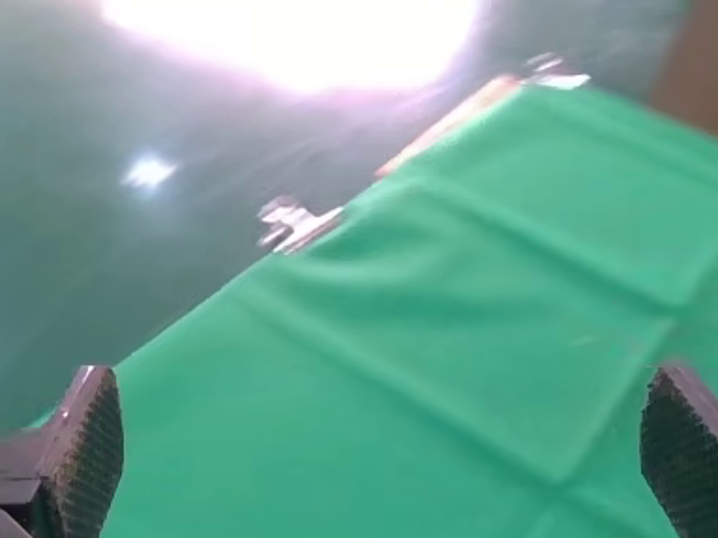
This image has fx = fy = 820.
**distance pixel (447, 255) and pixel (360, 400)
I need it in centimetres. Roughly is fine. Write numbers in words.**
Twenty-one centimetres

**Please report the distance between the lens and pixel (447, 255). I need it in centimetres. Roughly is fine. Write numbers in words.**
Seventy-nine centimetres

**Compute the depth of pixel (490, 373) in camera coordinates. I need it in centimetres. Roughly is fine. Write numbers in words.**
Sixty-eight centimetres

**Can you measure pixel (490, 373) to pixel (177, 349)? I need it in centimetres. Roughly is fine. Write numbers in words.**
Twenty-six centimetres

**Depth to pixel (177, 349), please. I need it in centimetres. Roughly is fine. Write numbers in words.**
Sixty-five centimetres

**Camera-to-pixel (512, 195) range? I need it in centimetres. Roughly is fine. Write numbers in words.**
Eighty-eight centimetres

